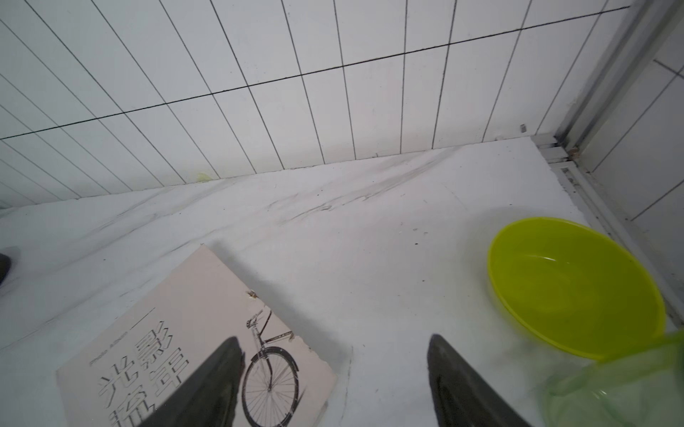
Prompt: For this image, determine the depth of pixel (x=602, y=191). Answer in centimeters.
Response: 30.8

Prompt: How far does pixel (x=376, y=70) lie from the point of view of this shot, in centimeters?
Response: 31.2

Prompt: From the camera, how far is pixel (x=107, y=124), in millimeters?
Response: 390

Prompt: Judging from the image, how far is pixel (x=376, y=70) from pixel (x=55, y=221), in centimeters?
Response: 65.4

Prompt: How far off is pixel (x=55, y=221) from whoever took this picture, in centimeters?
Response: 47.2

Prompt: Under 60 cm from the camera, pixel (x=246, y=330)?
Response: Yes.

